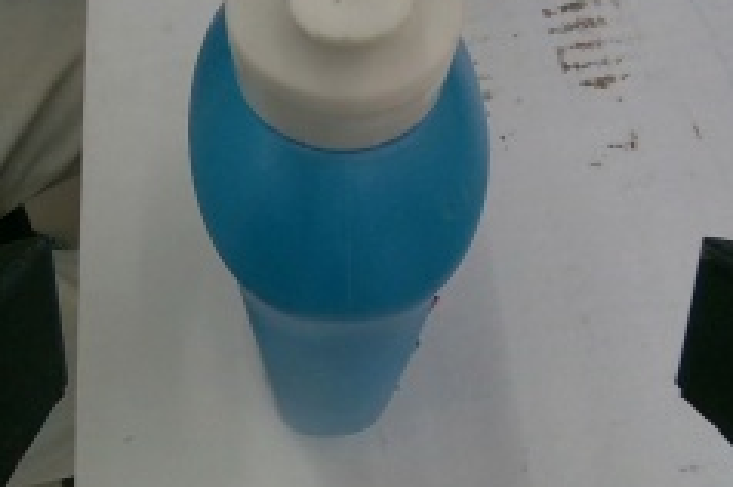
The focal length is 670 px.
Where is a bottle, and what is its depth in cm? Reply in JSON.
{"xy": [337, 112], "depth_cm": 8.7}
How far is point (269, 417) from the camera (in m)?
0.25
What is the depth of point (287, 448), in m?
0.25
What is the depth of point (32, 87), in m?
0.47
